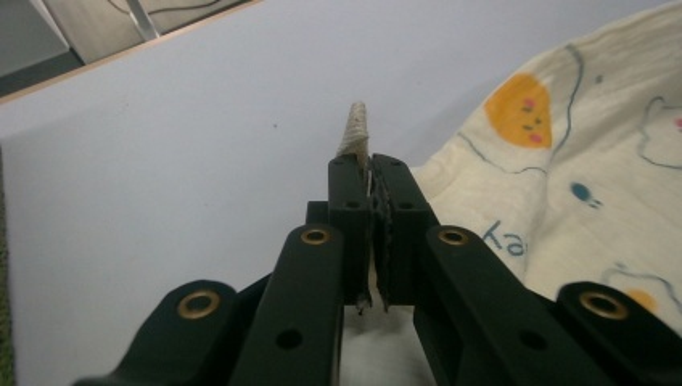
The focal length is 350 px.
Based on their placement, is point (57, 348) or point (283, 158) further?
point (283, 158)

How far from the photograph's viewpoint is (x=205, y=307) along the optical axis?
0.060m

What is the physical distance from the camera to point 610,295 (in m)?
0.062

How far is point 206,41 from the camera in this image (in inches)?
9.92

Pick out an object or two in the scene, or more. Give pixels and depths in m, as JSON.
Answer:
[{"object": "cloth", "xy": [581, 161], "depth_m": 0.170}]

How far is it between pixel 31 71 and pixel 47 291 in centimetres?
152.9

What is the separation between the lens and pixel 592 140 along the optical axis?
0.172m

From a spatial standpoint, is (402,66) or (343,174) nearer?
(343,174)

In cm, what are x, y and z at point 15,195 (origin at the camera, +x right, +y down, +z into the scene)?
(-17.2, 0.1, 18.3)

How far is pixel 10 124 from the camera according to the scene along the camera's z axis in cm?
21.3

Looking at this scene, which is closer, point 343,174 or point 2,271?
point 343,174

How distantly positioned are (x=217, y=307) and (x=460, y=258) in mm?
46

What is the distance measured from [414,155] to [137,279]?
14.6cm

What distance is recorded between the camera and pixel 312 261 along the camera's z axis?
6.9 cm

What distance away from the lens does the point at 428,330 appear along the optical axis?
7.9 centimetres

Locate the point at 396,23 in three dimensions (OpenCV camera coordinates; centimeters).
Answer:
(4.0, -12.3, 25.2)

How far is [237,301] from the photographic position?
6.3 cm

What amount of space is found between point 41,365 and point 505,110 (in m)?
0.225
